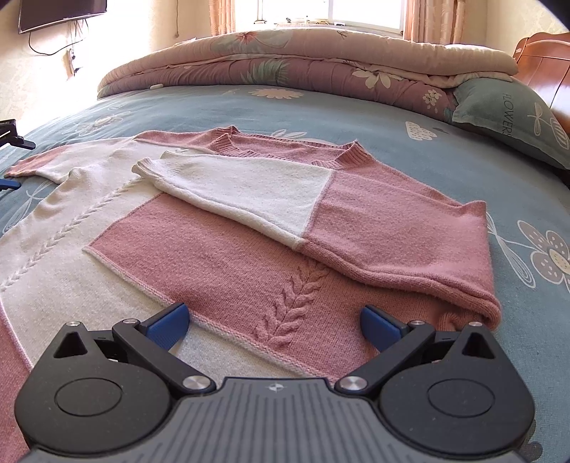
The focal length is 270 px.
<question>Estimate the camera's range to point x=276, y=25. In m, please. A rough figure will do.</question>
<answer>~1.79 m.</answer>
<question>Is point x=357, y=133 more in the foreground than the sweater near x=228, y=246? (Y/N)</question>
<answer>N.</answer>
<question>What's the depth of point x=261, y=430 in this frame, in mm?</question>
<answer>~43 mm.</answer>
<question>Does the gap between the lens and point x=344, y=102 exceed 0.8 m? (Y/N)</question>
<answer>N.</answer>
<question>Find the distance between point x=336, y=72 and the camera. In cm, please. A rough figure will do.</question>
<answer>~65 cm.</answer>
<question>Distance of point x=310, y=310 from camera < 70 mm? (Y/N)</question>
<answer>N.</answer>
